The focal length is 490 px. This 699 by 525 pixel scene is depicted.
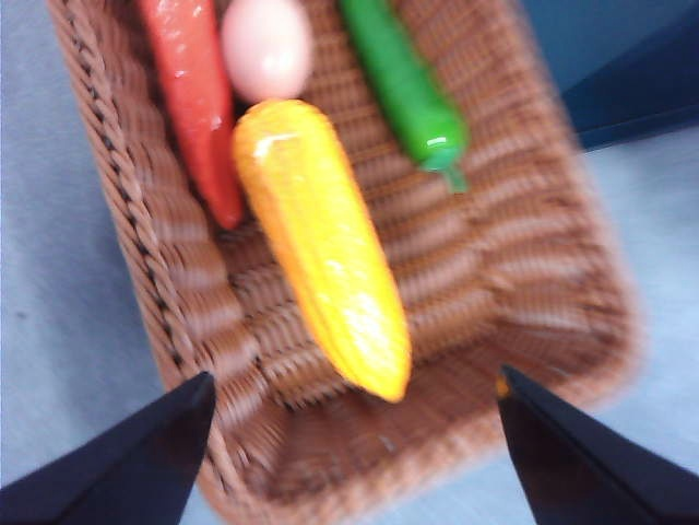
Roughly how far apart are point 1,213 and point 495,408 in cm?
24.8

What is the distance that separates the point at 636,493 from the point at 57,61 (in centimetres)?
30.7

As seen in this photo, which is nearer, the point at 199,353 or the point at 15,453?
the point at 199,353

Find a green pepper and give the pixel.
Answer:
[409,92]

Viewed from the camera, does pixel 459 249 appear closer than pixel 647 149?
Yes

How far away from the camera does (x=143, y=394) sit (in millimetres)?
240

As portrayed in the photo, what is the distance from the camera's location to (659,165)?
0.315m

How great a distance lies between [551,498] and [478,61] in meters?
0.215

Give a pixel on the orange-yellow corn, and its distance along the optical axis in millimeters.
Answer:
(321, 246), 210 millimeters

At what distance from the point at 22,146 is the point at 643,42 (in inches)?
14.76

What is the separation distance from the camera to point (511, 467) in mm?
266

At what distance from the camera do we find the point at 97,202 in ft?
0.825

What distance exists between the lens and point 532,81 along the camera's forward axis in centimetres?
23.8

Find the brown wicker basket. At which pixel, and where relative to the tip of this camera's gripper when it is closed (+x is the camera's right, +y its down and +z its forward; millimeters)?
(534, 273), offset (88, -24, 127)

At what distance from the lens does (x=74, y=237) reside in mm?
247

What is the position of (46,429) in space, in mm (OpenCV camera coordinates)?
(-144, 77, 230)

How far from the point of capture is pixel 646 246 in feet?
0.997

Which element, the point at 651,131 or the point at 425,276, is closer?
the point at 425,276

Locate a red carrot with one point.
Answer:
(196, 100)

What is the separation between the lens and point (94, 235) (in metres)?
0.249

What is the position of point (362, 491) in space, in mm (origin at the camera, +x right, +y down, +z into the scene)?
(2, 84, 182)
